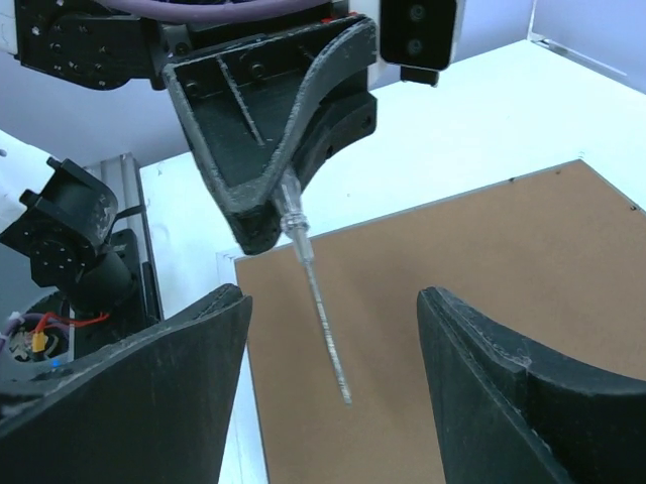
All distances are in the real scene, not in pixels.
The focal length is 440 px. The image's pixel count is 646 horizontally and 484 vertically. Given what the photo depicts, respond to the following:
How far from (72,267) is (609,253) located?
1.628 feet

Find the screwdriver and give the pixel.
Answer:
(320, 303)

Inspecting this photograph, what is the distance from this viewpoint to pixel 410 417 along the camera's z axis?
32.3cm

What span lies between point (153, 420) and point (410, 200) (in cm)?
46.5

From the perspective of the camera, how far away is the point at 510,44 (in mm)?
763

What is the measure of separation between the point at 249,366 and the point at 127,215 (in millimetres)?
300

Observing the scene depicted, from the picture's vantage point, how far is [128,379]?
71 millimetres

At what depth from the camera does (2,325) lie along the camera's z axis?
473 mm

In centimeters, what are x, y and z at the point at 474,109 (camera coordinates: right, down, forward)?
(22.4, -19.5, 63.3)

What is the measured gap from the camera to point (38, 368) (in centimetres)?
42.6

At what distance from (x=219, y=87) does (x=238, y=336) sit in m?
0.114

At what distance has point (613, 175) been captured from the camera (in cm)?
49.0

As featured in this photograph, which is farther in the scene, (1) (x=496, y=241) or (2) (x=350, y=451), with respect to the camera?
(1) (x=496, y=241)

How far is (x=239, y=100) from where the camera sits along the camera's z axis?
0.182 metres

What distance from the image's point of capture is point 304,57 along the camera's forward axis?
0.647 ft

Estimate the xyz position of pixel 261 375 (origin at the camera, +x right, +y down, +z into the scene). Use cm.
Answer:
(-5.0, 11.2, 36.8)

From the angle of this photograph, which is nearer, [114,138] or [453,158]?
[453,158]

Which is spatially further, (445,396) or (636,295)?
(636,295)
